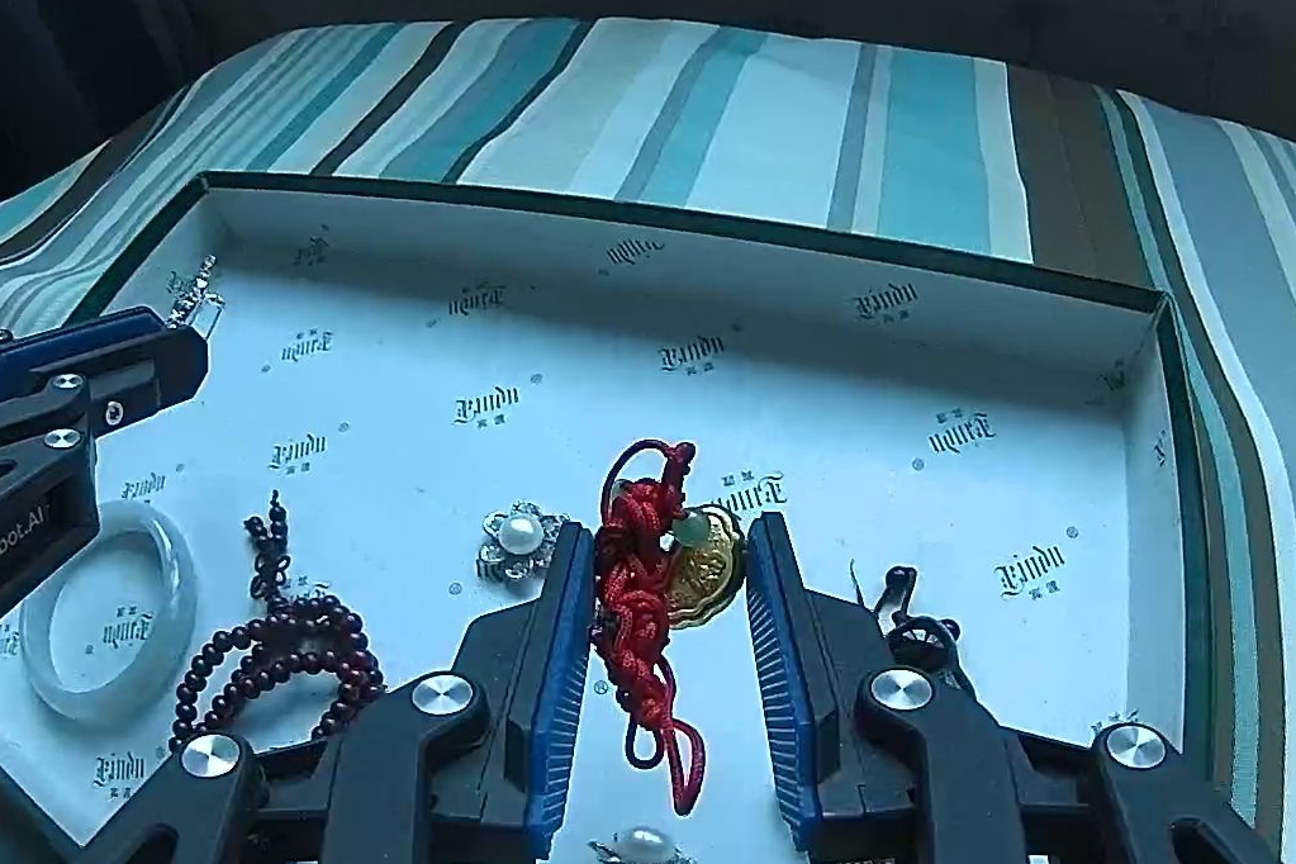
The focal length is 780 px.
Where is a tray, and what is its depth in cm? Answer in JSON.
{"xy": [426, 359], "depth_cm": 22.8}
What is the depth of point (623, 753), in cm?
15.1
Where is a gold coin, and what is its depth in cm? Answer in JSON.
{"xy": [708, 570], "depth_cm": 12.2}
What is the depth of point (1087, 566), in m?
0.166
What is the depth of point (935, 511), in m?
0.182
